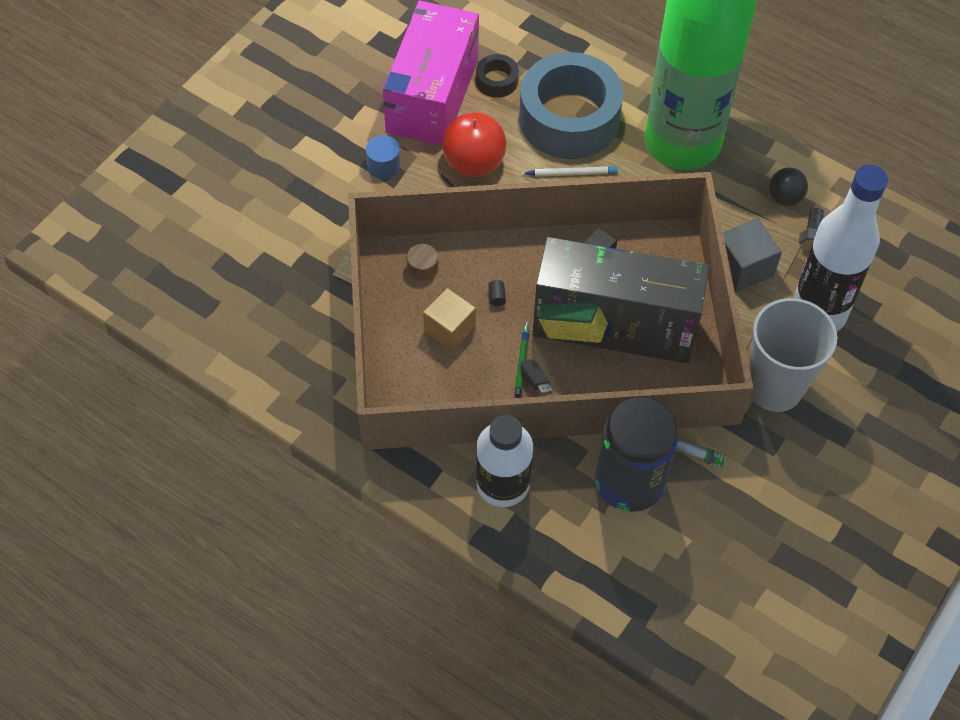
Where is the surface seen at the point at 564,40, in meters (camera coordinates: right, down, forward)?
(0.099, -0.376, 1.741)

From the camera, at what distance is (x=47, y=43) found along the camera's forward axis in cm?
271.7

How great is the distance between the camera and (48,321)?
7.938 ft

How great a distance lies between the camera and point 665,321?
145.7cm

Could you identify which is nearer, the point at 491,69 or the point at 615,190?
the point at 615,190

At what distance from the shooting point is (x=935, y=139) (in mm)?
2625

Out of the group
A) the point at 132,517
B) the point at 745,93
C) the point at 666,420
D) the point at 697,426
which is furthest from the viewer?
the point at 745,93

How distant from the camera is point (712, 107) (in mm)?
1559

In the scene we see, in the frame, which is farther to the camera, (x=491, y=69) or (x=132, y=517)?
(x=132, y=517)

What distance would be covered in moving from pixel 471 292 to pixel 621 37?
4.327 feet

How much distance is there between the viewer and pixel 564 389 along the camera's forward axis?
1.501 meters

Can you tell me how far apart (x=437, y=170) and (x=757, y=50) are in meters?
1.270

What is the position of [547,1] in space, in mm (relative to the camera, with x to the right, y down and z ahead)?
(127, -674, 2780)

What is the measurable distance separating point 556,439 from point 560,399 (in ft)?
0.253

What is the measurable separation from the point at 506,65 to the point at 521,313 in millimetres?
331

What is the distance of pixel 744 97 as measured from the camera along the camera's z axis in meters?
2.669

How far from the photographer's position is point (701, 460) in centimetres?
146.1

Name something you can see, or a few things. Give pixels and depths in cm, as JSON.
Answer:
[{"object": "cylinder", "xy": [383, 157], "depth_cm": 161.4}, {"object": "plug", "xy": [536, 377], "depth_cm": 148.1}]
